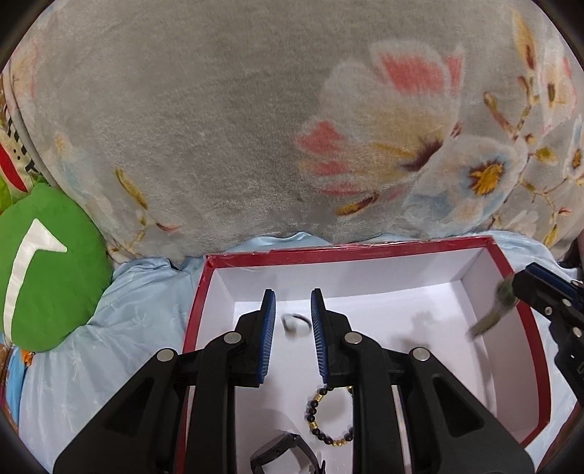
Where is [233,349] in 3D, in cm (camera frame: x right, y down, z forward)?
(-2.0, 3.9, 6.9)

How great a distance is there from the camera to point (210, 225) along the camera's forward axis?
0.290 meters

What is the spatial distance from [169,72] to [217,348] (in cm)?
21.4

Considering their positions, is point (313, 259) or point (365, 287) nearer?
point (313, 259)

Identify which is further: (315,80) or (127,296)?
(127,296)

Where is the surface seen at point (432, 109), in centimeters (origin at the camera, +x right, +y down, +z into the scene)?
(13.7, -12.4, 16.1)

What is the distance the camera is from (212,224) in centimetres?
29.0

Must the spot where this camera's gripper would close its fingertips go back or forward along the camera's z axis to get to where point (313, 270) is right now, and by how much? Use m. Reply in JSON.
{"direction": "forward", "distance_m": 0.089}

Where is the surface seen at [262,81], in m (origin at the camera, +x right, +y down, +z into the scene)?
(-0.024, -0.129, 0.154)

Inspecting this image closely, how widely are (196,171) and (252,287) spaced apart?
0.142 meters

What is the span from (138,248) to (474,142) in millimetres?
521

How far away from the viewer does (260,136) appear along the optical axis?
198 mm

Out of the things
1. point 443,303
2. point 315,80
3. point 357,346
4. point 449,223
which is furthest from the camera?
point 449,223

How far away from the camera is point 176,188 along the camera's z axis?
0.240 m

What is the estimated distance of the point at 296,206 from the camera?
27.3 cm

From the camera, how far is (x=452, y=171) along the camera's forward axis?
21.9 cm

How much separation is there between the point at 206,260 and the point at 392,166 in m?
0.215

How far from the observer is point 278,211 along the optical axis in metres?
0.280

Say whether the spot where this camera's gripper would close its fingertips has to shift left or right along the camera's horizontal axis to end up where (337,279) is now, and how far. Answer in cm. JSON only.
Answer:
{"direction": "right", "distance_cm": 4.8}

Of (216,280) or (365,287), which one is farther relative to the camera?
(365,287)

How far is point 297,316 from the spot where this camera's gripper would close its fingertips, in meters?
0.130

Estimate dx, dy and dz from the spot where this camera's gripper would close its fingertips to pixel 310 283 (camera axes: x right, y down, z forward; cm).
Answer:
(2.0, 1.5, 10.5)

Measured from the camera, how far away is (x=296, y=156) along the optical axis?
21.5 centimetres

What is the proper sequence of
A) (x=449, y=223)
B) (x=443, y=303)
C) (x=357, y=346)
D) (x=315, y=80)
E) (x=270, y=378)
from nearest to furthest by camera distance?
(x=357, y=346), (x=315, y=80), (x=270, y=378), (x=443, y=303), (x=449, y=223)

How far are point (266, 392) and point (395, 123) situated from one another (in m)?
0.293

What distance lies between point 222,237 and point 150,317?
159mm

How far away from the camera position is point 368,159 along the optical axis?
213mm
